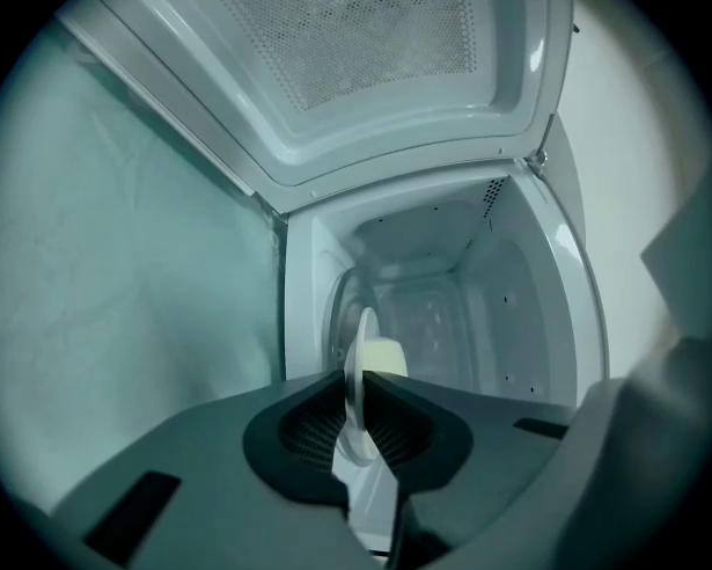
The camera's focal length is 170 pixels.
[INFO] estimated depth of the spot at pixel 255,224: 14.1 centimetres
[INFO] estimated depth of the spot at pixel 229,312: 10.7 centimetres
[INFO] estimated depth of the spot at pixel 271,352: 13.5 centimetres
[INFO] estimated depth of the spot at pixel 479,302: 25.8 centimetres
